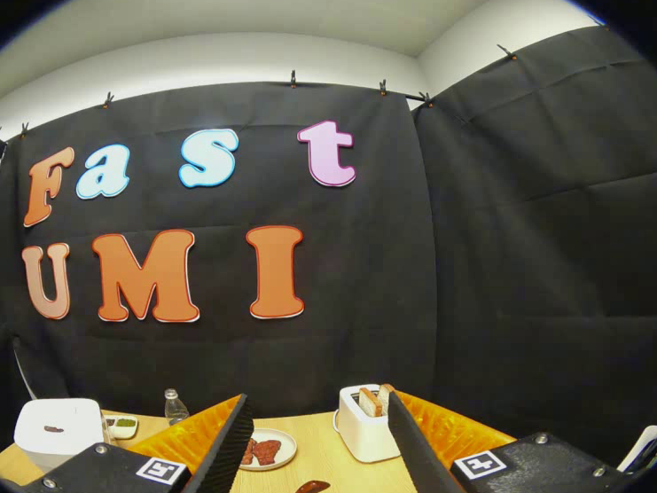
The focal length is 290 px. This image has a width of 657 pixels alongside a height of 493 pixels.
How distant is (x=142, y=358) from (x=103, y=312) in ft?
0.72

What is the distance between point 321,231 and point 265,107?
57.0 centimetres

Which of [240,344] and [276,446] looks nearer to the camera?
[276,446]

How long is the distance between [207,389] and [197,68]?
1375 mm

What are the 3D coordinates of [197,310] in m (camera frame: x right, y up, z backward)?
(-0.400, -0.217, -0.780)

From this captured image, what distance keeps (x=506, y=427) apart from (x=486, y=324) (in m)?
0.38

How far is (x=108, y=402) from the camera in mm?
639

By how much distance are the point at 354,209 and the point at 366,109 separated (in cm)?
51.0

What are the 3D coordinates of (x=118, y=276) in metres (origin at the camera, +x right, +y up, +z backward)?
(-0.669, -0.091, -0.723)

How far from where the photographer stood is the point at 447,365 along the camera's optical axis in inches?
32.63

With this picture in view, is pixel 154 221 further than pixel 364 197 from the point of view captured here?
No

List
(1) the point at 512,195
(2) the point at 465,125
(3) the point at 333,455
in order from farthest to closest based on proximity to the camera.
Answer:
(2) the point at 465,125 → (1) the point at 512,195 → (3) the point at 333,455

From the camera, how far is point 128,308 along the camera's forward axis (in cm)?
72.3

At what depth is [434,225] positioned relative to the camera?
994 mm

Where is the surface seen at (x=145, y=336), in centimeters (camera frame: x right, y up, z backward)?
(-58.2, -31.4, -72.7)

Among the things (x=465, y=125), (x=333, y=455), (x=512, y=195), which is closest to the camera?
(x=333, y=455)

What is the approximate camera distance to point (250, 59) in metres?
0.93

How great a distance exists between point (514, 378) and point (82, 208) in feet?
4.90

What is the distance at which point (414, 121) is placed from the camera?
1.09 meters

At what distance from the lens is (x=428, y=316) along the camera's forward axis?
3.022 feet

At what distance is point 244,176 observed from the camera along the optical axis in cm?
86.8

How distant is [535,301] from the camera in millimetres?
601

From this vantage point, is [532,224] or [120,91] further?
[120,91]
